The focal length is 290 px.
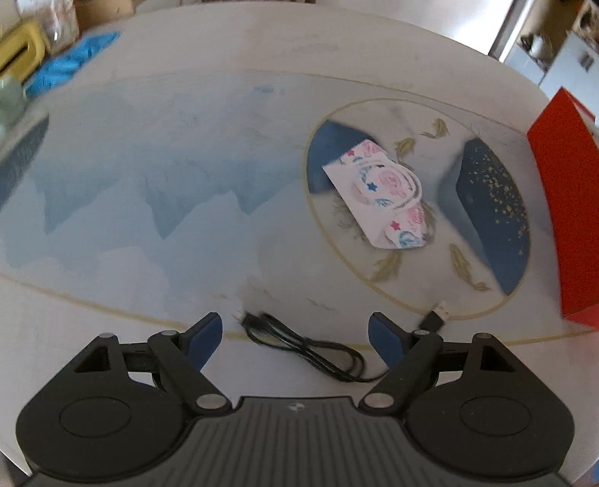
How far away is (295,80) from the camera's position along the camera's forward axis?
0.965 ft

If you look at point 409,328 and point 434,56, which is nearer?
point 409,328

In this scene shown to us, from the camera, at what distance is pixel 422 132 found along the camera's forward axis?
274 millimetres

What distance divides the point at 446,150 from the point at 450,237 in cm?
11.0

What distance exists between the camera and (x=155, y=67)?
305 millimetres

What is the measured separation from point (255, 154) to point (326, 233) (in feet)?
0.314

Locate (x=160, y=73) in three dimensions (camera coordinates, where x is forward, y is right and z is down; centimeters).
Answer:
(29.7, -18.4, -22.7)

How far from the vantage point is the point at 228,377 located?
6.48 inches

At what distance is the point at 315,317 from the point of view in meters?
0.186

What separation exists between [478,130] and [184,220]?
0.354m

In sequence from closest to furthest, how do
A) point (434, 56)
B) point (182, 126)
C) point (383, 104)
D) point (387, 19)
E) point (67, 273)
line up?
point (67, 273), point (182, 126), point (383, 104), point (434, 56), point (387, 19)

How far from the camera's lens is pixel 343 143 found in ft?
0.834

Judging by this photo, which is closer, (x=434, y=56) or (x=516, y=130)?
(x=516, y=130)

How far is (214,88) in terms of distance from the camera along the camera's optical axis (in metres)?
0.281

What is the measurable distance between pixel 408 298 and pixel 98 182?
0.292 metres

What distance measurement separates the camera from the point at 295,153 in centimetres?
24.4

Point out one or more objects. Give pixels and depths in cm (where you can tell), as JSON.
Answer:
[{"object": "coiled black USB cable", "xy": [306, 348]}, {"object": "red cardboard box", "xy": [566, 201]}, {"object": "flower-print face mask", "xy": [381, 195], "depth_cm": 22.8}, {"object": "blue rag", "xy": [70, 67]}]

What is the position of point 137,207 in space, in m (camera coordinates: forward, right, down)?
(0.211, -0.136, -0.030)
